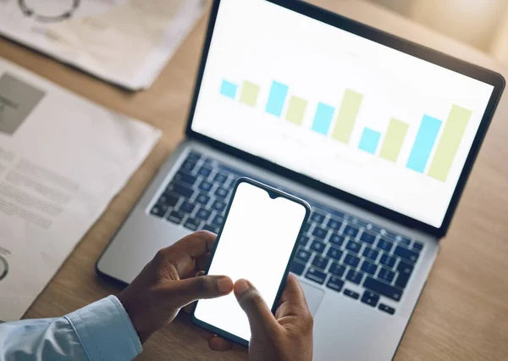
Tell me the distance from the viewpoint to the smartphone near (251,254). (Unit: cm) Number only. 91.0
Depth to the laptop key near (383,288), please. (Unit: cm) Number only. 97.4
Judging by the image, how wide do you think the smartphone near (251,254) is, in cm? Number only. 7.3
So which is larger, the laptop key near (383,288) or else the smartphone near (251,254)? smartphone
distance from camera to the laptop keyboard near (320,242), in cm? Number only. 99.7
